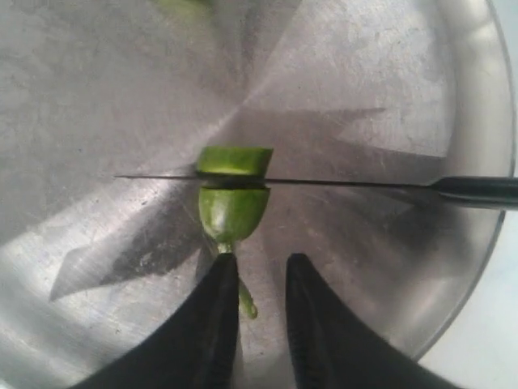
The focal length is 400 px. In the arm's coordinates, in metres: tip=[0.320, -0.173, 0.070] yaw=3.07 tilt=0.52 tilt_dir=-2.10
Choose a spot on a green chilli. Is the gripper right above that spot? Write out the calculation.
Green chilli: at (233, 212)
Going straight down, the gripper lands at: (236, 265)
Offset right in the picture ≈ -0.007 m
Offset up in the picture ≈ 0.021 m
Picture right, in the arm's axes = (cos(yaw), sin(yaw)) = (cos(3.07), sin(3.07)) = (-0.997, 0.072)
Picture up, in the arm's axes = (-sin(yaw), cos(yaw)) = (-0.072, -0.997)
Move = offset right × picture right + offset up × picture up = -0.007 × (-0.997, 0.072) + 0.021 × (-0.072, -0.997) = (0.005, -0.021) m
New position = tip + move = (0.320, -0.173) + (0.005, -0.021) = (0.325, -0.194) m
Distance to move = √(0.005² + (-0.021)²) = 0.022 m
Lined up (within 0.02 m)? 0.022 ≥ 0.02, so no
